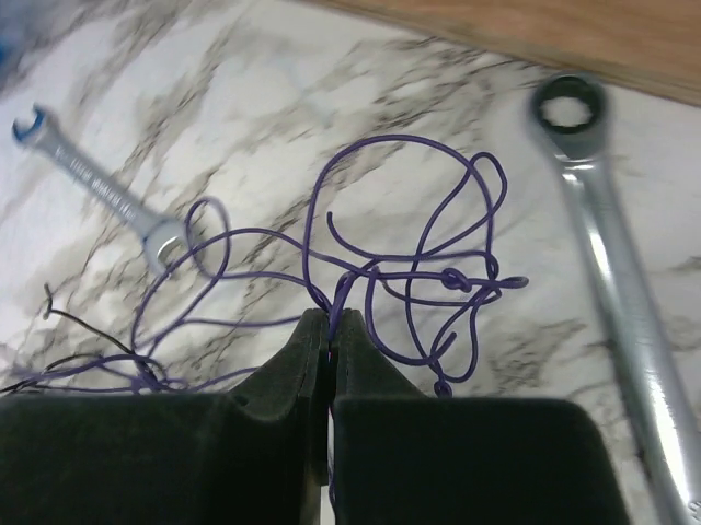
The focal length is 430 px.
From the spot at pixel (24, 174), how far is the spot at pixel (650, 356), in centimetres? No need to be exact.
The distance is about 32 cm.
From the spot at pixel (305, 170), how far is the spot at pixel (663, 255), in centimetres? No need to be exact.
The distance is about 15 cm.
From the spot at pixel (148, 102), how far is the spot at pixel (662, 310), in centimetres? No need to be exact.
The distance is about 26 cm.
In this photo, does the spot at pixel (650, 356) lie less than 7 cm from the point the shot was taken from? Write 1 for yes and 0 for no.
0
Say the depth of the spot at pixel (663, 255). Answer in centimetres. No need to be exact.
Somewhere near 16 cm.
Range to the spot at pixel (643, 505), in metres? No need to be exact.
Maybe 0.15 m.
